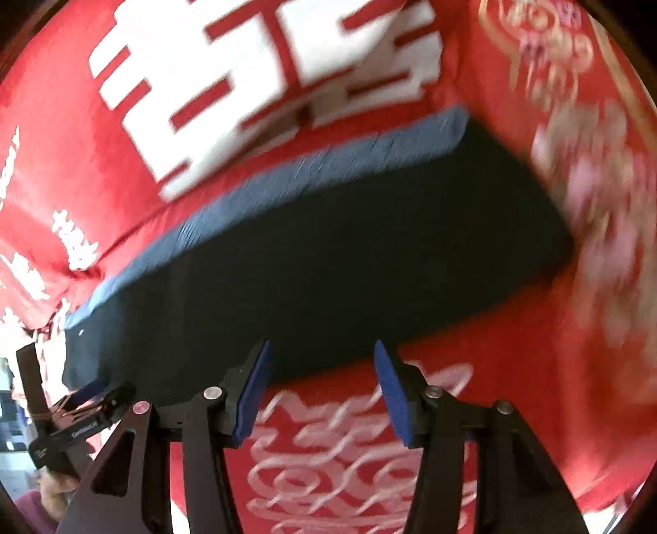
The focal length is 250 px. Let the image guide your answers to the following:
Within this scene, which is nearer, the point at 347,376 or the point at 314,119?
the point at 347,376

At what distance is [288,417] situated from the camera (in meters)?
0.147

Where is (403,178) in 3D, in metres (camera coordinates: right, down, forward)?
(0.051, -0.065, 0.147)

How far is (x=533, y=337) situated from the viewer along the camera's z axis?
0.105 m

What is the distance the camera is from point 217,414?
0.225 feet

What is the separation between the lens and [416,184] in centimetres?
14.4

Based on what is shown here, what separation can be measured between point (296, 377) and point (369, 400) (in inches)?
1.87

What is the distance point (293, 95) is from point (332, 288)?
0.568 ft

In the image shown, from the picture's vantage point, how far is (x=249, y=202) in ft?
0.605

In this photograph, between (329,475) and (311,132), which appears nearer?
(329,475)

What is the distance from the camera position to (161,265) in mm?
212

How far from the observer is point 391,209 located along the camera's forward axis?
0.480 feet

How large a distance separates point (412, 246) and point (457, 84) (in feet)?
0.554

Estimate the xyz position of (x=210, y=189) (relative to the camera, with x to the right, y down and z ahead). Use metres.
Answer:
(-0.120, -0.096, 0.238)

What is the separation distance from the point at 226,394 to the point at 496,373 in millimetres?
135

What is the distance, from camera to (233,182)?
22.6 cm
